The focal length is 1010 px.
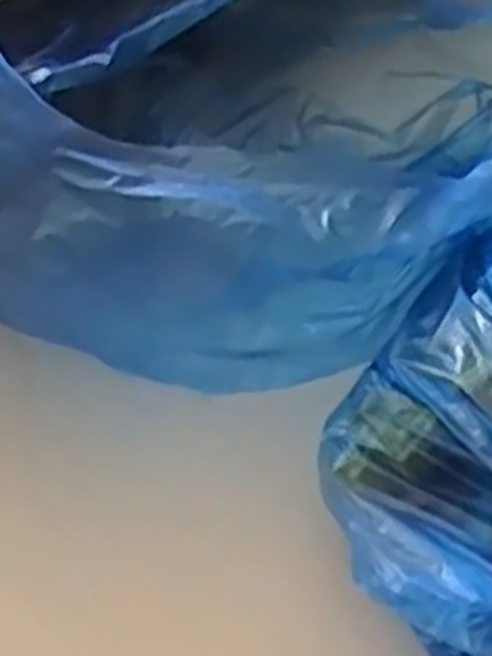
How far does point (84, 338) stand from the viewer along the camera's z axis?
0.428m

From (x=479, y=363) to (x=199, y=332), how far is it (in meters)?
0.121

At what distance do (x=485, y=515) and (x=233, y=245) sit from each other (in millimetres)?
137

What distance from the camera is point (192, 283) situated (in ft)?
1.328

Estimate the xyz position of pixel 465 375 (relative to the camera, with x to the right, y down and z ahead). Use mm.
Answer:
(76, 16, 353)

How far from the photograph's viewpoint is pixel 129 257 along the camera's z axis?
0.397 meters

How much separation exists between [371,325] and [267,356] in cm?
4.6

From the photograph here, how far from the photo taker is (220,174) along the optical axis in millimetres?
409

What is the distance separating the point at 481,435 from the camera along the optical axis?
0.340 metres

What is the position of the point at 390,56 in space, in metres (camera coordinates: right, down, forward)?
(0.080, -0.151, 0.555)

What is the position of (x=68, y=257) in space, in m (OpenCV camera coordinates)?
(-0.069, -0.028, 0.397)

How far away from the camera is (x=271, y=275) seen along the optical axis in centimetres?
40.0

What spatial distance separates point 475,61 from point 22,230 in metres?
0.273

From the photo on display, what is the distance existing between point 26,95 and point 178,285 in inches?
3.90

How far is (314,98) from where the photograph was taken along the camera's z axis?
1.866 feet

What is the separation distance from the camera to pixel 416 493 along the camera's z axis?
350 mm

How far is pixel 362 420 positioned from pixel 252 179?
0.109 metres

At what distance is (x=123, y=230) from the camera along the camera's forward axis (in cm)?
38.9
